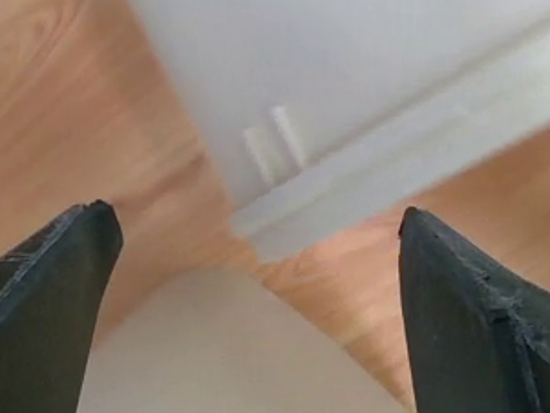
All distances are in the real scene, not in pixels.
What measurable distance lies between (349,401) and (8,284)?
1.201 ft

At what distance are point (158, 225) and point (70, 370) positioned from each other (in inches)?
13.44

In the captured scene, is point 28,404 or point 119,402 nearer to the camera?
point 28,404

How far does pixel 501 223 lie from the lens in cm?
42.9

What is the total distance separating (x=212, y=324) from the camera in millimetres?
456

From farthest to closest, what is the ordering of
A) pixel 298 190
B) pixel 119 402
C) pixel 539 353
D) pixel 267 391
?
pixel 267 391
pixel 119 402
pixel 298 190
pixel 539 353

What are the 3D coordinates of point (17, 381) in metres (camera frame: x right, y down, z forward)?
(-0.031, 0.021, 0.097)

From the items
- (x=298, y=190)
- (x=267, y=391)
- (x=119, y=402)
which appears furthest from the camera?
(x=267, y=391)

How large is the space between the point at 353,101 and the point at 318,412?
26.4 cm

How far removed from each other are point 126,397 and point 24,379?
288 millimetres

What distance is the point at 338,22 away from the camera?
0.210 m

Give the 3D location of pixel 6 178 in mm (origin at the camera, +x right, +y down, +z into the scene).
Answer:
(-164, -18, 477)

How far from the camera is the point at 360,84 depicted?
20.9 cm

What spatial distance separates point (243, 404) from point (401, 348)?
10.0 centimetres

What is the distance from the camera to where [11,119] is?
0.470 m

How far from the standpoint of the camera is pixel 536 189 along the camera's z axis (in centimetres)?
42.3

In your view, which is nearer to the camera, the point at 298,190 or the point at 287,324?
the point at 298,190

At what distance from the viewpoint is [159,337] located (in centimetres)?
43.9

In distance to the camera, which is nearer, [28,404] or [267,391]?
[28,404]

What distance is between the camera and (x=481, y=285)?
0.347 feet

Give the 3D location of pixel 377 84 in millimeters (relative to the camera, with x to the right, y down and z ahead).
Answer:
(27, -32, 206)

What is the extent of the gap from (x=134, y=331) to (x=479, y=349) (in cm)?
37.3

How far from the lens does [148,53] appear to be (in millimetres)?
449
